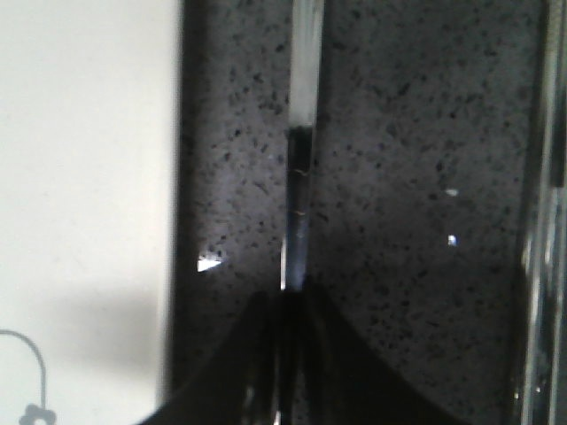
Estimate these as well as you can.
What depth does the camera see the point at <297, 106> at?
[A] 8 centimeters [B] 12 centimeters
B
What's the depth to the point at <237, 393>?
[A] 13 centimeters [B] 7 centimeters [C] 4 centimeters
B
How far does the point at <237, 393> sit from the point at <435, 339>?
[A] 5 centimeters [B] 8 centimeters
B
i need the depth for the point at <435, 339>
[A] 25 centimeters [B] 12 centimeters [C] 17 centimeters [D] 35 centimeters
B
What's the distance from my viewpoint to the point at <182, 19>?
[A] 3 centimeters [B] 12 centimeters [C] 6 centimeters
B
Estimate how far from the lens the point at <60, 28> is.
[A] 12 centimeters [B] 8 centimeters
A
Please tell me the depth of the point at <204, 275> as seen from the camera.
[A] 54 centimeters [B] 26 centimeters [C] 6 centimeters [D] 13 centimeters
D
How far apart are the point at <182, 19> and the point at <204, 275> in real space, point to point?
[A] 4 centimeters [B] 14 centimeters [C] 7 centimeters [D] 27 centimeters
C
